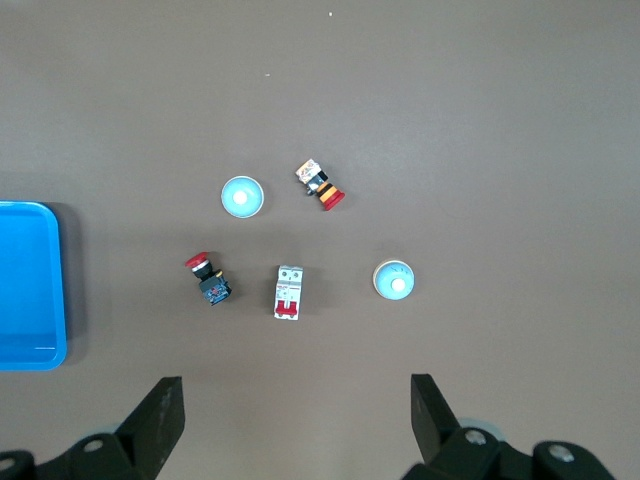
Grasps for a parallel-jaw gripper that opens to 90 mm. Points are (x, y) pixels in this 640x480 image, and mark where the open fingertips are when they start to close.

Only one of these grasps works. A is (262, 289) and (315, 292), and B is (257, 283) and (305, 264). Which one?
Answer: A

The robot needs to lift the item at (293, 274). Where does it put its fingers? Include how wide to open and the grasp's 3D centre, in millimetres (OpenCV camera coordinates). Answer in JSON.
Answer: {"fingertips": [[270, 290], [306, 293]], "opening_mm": 55, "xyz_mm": [-51, 76, 585]}

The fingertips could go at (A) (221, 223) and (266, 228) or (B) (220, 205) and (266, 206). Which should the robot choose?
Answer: B

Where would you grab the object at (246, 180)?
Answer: [[238, 170], [249, 222]]

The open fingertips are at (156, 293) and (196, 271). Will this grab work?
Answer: No

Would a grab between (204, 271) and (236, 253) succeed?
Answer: No

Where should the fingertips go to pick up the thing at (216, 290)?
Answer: [[196, 284], [228, 266]]

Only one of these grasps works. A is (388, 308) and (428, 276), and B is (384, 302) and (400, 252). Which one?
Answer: B

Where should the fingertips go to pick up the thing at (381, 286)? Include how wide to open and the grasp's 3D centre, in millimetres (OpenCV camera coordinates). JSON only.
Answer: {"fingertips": [[373, 295], [411, 261]], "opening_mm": 81, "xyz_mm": [111, 59, 617]}

